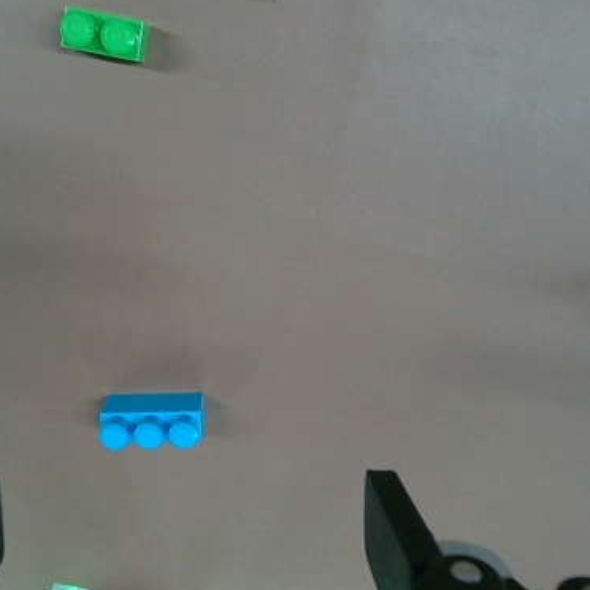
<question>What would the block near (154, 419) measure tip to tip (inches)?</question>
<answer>3.8 inches.</answer>
